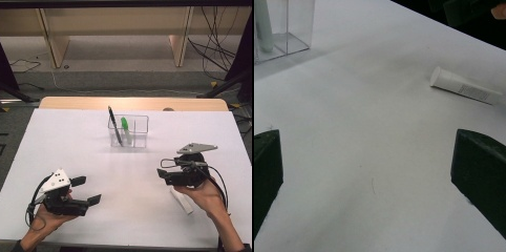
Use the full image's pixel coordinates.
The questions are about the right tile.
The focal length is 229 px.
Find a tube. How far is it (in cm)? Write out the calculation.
Position in the image: (463, 85)
Opposite edges: (431, 75), (496, 102)
Size in pixels = sqrt((496 - 431)**2 + (102 - 75)**2) = 70 px
Physical size ~ 9.3 cm
Depth = focal length * physical size / size in pixels = 229 * 9.3 / 70 = 30.4 cm
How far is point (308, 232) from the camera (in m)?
0.149
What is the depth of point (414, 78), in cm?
32.0
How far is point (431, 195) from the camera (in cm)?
18.8
